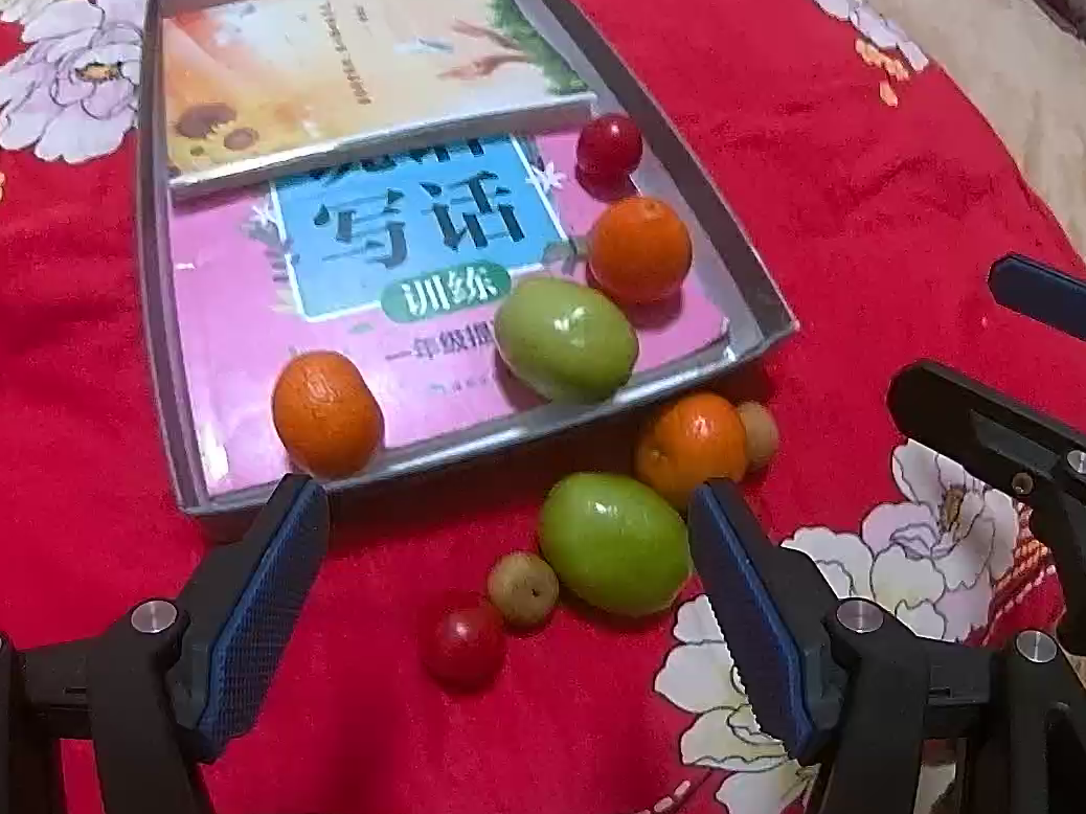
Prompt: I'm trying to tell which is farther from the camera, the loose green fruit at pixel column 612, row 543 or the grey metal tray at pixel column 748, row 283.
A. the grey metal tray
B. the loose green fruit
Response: A

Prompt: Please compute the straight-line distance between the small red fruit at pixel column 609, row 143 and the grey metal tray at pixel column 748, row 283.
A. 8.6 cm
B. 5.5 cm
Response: A

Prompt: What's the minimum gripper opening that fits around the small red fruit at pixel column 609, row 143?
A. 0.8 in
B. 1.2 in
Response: B

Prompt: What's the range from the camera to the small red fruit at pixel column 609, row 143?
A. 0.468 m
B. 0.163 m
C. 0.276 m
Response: C

